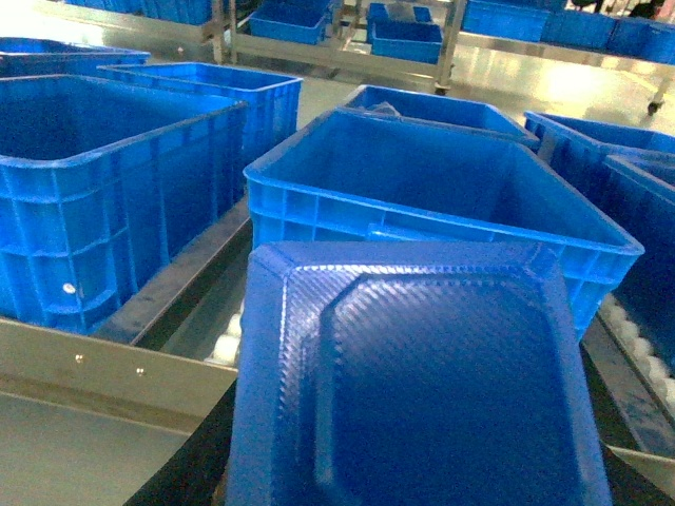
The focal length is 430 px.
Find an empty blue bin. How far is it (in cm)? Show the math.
Location: (317, 216)
Opposite edges: (261, 159), (630, 263)
Span in the image = sqrt((630 - 261)^2 + (263 - 159)^2) = 383 px
True span: about 31.4 cm
Depth = focal length * true span / span in the image = 430 * 31.4 / 383 = 35.3 cm
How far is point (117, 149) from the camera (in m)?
0.372
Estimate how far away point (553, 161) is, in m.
0.871
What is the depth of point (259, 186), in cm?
34.7
